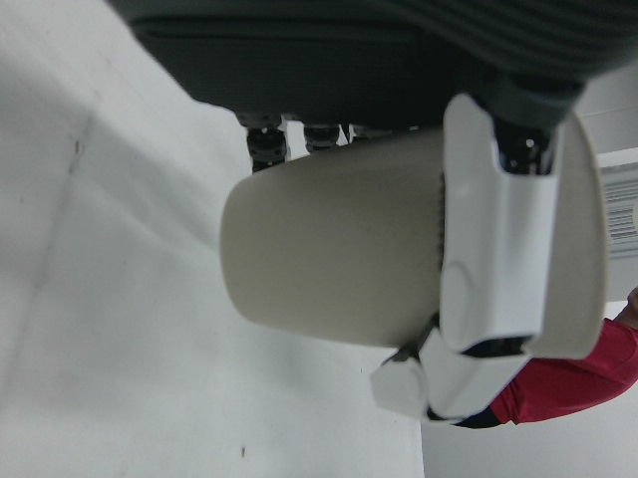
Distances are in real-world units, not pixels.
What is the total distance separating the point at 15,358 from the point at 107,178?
107 millimetres

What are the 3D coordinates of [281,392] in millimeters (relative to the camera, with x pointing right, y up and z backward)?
(-37, -147, -435)

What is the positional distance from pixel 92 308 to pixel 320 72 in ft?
0.66

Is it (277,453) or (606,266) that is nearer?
(606,266)

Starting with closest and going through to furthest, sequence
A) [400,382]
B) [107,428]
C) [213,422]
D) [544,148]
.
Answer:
[544,148], [400,382], [107,428], [213,422]

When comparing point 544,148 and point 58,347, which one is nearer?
point 544,148

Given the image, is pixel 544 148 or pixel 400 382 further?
pixel 400 382

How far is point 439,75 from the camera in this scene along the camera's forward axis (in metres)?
0.09

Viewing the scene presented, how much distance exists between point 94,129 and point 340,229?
201mm

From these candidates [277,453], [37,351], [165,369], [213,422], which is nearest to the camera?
[37,351]

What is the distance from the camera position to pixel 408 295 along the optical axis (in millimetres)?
107

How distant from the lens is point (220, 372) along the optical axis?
13.40 inches

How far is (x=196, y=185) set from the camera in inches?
13.62

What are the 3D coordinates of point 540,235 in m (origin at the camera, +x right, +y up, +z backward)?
(0.038, 0.000, -0.079)

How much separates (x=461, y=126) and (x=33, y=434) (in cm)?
21.4

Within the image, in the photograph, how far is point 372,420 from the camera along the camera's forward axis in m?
0.75

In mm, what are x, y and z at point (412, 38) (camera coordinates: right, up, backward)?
(15, 33, -76)

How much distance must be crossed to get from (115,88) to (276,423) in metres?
0.31

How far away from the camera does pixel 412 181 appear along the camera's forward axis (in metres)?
0.11

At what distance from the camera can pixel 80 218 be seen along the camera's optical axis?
237 mm

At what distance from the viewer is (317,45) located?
0.08m

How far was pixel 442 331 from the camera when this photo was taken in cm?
9.4

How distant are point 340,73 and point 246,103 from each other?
2.4 centimetres
